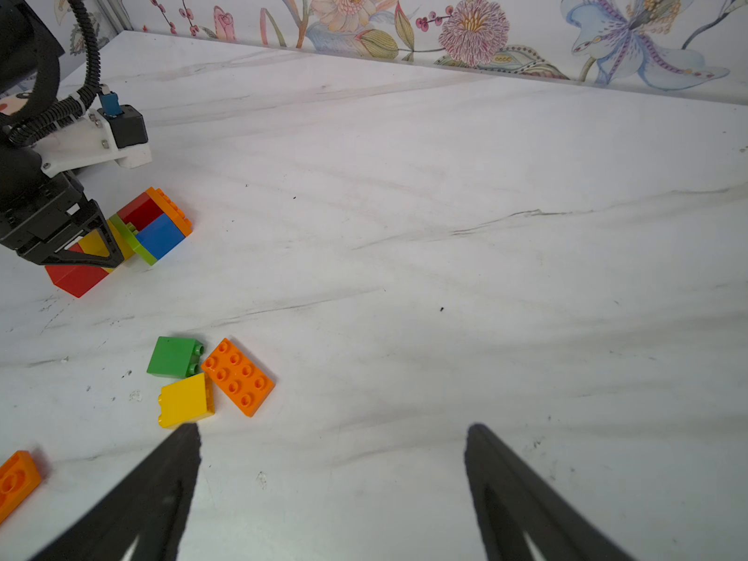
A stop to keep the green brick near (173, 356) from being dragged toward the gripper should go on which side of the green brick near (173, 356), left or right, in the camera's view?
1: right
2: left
1

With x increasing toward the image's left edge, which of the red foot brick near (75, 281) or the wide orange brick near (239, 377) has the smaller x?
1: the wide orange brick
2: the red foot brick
1

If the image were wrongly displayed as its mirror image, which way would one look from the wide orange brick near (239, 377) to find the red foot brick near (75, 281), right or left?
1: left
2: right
2

